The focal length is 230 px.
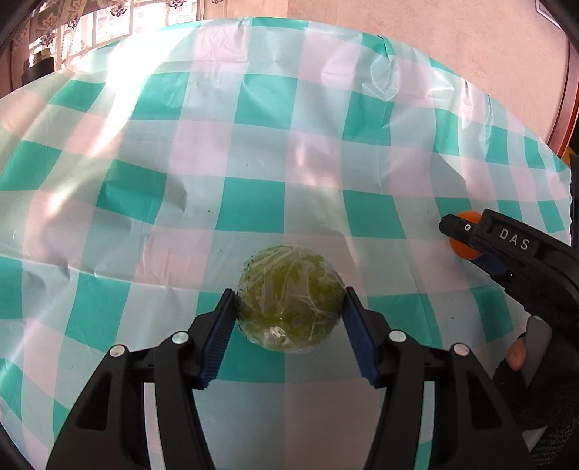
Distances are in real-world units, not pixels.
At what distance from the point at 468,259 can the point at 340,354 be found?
0.485ft

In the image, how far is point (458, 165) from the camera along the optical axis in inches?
8.72

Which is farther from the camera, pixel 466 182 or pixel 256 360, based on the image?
pixel 466 182

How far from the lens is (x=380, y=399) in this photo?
0.101m

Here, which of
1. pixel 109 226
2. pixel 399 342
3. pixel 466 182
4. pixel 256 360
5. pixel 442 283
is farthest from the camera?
pixel 466 182

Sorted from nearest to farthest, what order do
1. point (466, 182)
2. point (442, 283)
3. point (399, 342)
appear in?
point (399, 342), point (442, 283), point (466, 182)

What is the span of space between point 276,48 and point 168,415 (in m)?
0.264

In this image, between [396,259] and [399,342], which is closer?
[399,342]

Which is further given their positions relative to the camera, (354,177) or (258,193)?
(354,177)

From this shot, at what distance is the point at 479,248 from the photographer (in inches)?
4.68

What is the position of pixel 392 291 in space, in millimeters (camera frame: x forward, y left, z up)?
(154, -77, -42)

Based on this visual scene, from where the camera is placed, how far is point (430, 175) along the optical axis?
0.733 ft

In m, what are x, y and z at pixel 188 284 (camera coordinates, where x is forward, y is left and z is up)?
(0.143, 0.069, -0.034)

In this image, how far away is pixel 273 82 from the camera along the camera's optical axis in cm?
18.7

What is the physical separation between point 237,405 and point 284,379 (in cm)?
3.1

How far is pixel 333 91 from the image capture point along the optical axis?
194 millimetres

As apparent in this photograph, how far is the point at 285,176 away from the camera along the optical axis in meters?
0.211

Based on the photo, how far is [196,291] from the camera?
0.461ft

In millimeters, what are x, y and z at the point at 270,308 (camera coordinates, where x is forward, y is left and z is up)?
(95, 8, -32)

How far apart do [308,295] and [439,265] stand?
14.8cm

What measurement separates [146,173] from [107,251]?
0.253 feet

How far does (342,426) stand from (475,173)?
31.3 cm

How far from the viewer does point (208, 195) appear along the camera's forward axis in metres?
0.195
